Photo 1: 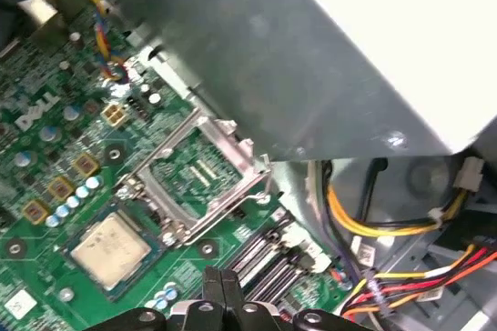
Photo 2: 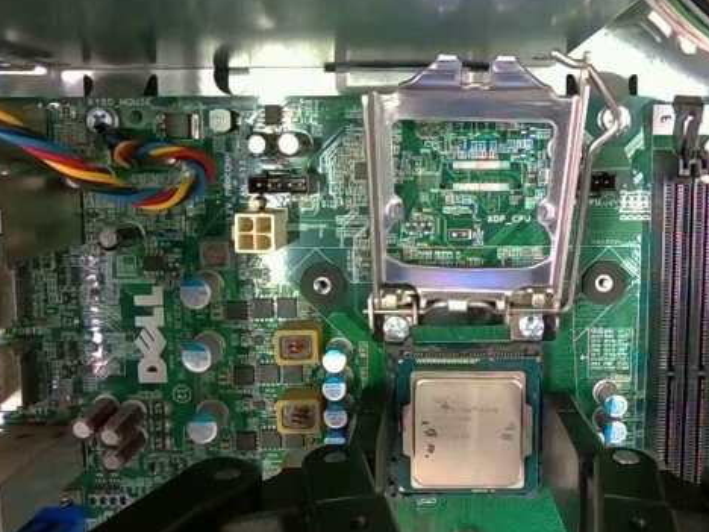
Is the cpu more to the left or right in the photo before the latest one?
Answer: left
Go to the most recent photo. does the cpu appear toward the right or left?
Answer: right
